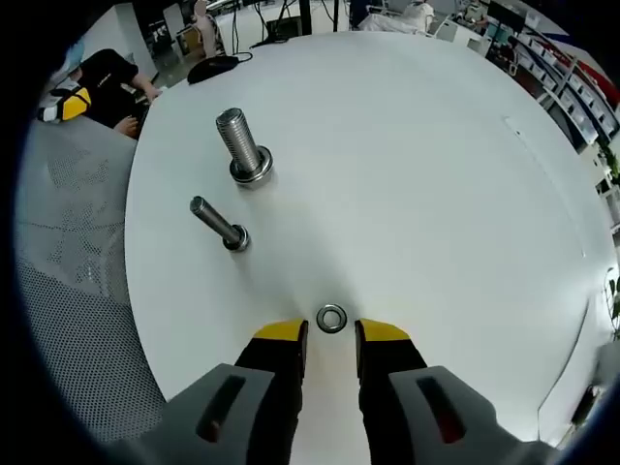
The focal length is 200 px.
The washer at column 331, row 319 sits 12.5 centimetres from the camera.
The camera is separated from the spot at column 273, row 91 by 22.0 centimetres.
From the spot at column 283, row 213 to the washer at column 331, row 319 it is 8.4 centimetres.
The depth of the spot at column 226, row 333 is 12.3 centimetres.
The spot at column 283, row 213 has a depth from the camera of 15.4 centimetres.
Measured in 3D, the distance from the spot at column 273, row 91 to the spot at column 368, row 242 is 23.1 centimetres.
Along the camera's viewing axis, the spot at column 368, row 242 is 14.3 centimetres out.
